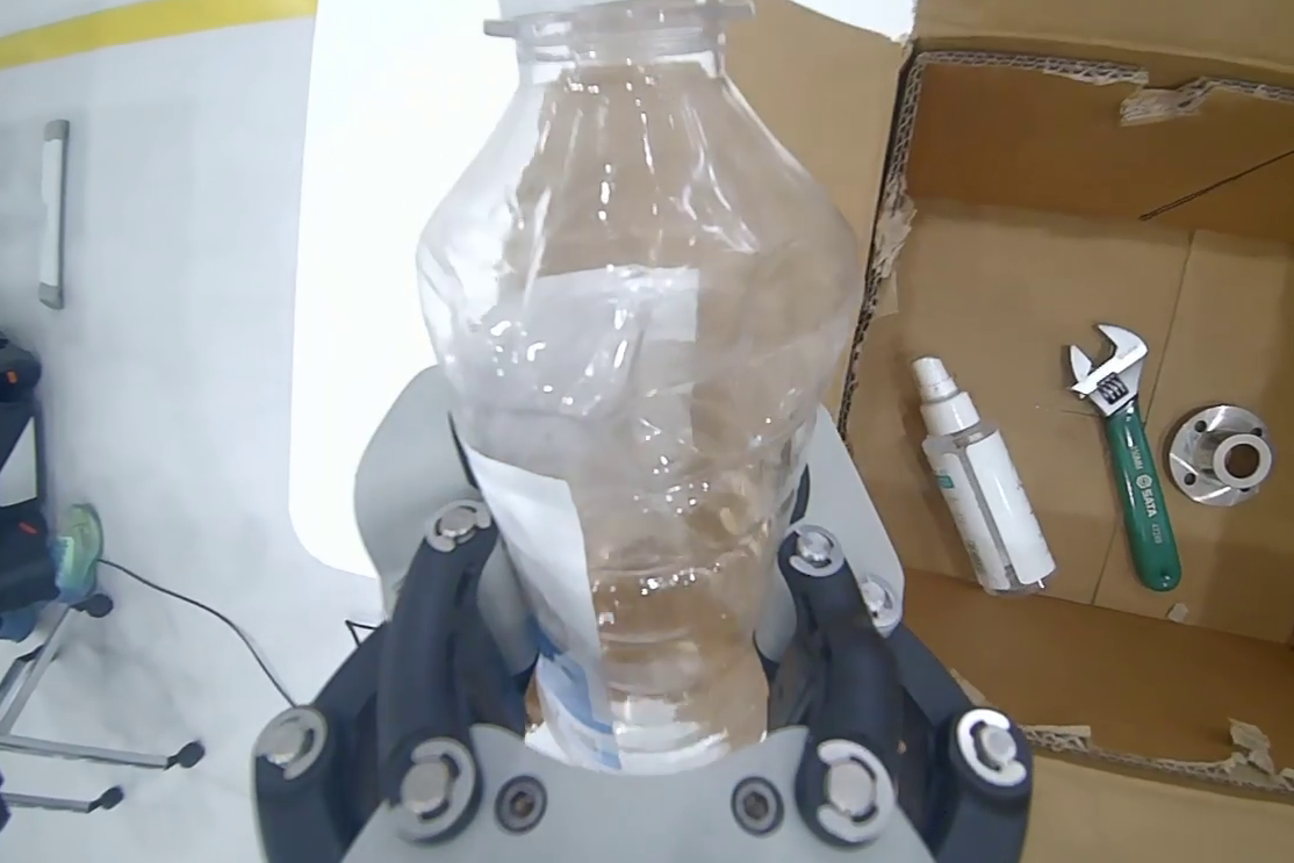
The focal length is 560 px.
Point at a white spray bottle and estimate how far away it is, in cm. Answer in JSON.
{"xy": [985, 482], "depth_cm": 29.1}
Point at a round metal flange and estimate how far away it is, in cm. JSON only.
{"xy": [1223, 453], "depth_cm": 27.0}
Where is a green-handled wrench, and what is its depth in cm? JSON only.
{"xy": [1130, 468], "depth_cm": 29.2}
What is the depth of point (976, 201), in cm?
30.9
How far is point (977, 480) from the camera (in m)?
0.292
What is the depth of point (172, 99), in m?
1.202
